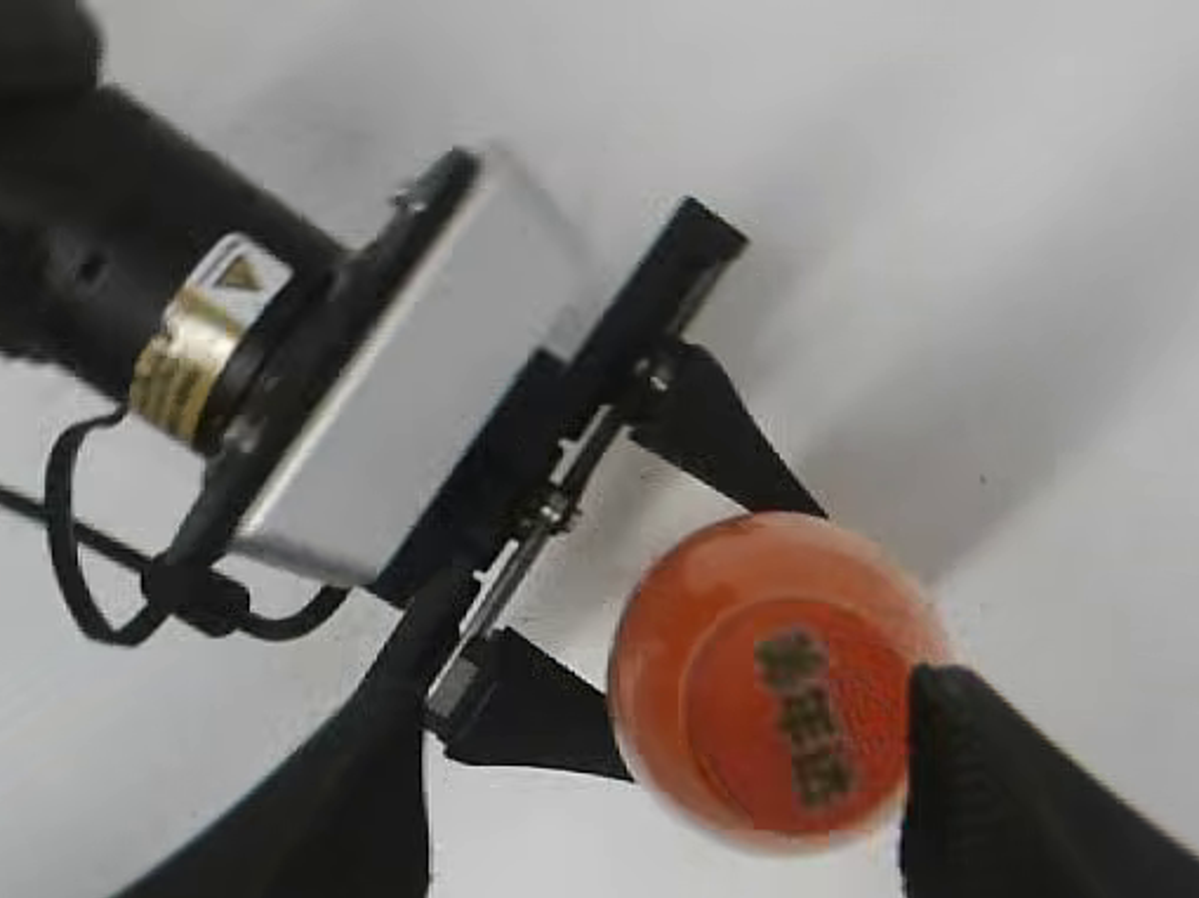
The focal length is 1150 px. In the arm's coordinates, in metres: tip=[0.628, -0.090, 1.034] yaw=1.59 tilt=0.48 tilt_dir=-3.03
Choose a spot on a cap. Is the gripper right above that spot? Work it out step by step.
Cap: at (792, 684)
Going straight down, the gripper lands at: (679, 728)
Error right in the image ~ 0.014 m
Error up in the image ~ 0.006 m
Image right, in the arm's axes = (cos(yaw), sin(yaw)) = (cos(1.59), sin(1.59)) = (-0.019, 1.000)
Image up, in the arm's axes = (-sin(yaw), cos(yaw)) = (-1.000, -0.019)
Move = error right * image right + error up * image up = 0.014 * (-0.019, 1.000) + 0.006 * (-1.000, -0.019) = (-0.006, 0.014) m
Target = tip + move = (0.628, -0.090) + (-0.006, 0.014) = (0.622, -0.076) m
Length of the move = sqrt((-0.006)**2 + 0.014**2) = 0.015 m
Lined up (within 0.02 m)? 0.015 < 0.02, so yes
